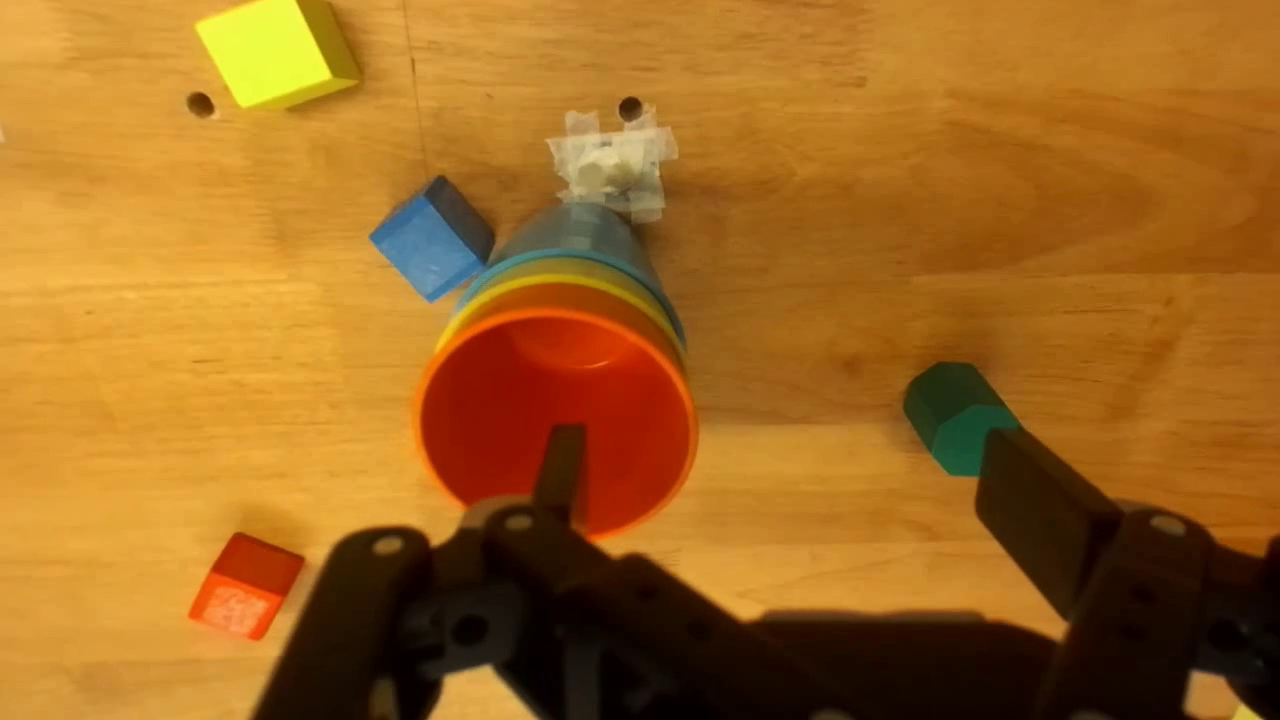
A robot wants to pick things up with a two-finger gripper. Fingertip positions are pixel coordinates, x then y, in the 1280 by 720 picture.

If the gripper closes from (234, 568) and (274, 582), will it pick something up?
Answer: No

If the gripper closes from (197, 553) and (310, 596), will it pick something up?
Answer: Yes

